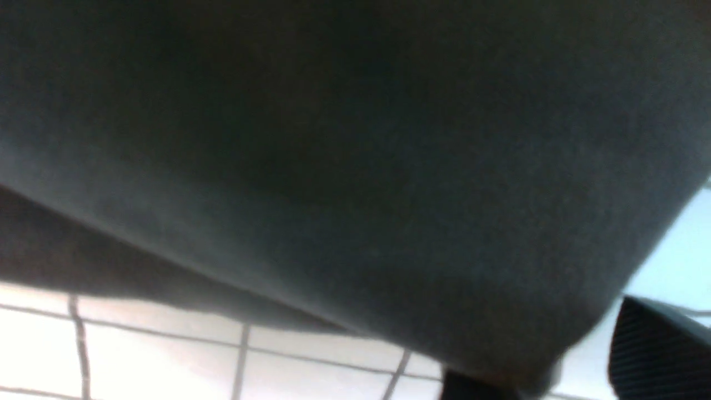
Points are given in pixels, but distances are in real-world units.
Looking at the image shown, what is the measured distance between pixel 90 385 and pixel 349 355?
82mm

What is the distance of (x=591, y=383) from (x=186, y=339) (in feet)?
0.420

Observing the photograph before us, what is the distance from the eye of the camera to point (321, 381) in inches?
6.30

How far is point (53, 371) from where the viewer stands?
0.515 feet

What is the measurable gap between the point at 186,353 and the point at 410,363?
0.226 feet

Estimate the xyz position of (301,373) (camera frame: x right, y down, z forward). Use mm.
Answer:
(-20, 52, 159)

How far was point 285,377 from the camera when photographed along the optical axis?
159 millimetres

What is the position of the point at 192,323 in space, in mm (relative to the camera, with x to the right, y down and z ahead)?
(-51, 34, 150)

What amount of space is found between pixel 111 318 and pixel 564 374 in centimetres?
14.0

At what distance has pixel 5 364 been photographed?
15.5 cm

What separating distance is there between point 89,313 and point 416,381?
0.100 m

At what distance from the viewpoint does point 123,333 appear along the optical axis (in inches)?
5.93

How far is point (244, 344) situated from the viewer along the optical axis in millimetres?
153

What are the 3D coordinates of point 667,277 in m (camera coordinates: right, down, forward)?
(0.088, 0.020, 0.148)

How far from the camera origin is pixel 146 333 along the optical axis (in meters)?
0.151

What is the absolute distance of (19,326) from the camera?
149 mm

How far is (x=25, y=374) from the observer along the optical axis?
0.157 meters

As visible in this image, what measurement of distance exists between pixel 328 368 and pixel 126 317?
0.062m
